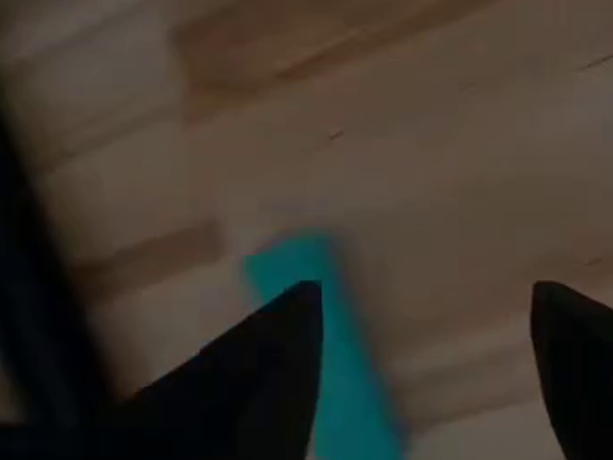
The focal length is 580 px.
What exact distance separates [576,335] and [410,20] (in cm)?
10.5

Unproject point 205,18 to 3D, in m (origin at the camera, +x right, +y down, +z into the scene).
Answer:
(-0.029, -0.061, 0.170)

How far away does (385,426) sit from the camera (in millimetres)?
163

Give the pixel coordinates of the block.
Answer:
[331,365]

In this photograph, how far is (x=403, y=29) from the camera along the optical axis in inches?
6.19

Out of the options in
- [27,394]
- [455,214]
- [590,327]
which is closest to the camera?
[590,327]

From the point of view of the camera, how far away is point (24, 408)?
18.6 cm

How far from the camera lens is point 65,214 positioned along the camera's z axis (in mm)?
189

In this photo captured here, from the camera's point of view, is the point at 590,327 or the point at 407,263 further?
the point at 407,263

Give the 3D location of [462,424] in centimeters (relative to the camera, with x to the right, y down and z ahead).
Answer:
(4.6, 5.7, 16.8)

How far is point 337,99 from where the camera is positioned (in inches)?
6.46

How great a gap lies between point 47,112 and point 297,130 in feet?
0.256

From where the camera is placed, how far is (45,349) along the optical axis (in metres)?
0.186

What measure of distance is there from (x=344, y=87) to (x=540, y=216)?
66mm

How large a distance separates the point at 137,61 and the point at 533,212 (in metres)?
0.123

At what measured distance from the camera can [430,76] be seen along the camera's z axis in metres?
0.157

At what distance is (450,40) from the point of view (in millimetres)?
155

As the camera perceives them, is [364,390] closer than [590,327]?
No
